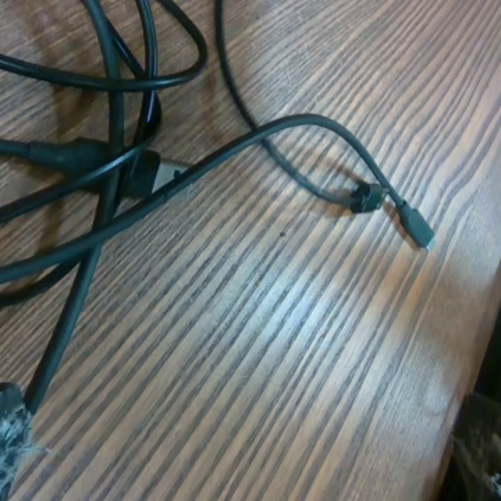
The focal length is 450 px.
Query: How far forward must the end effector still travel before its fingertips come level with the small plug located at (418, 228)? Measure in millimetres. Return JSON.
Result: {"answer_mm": 170}
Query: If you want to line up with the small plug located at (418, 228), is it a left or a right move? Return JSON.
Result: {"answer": "right"}
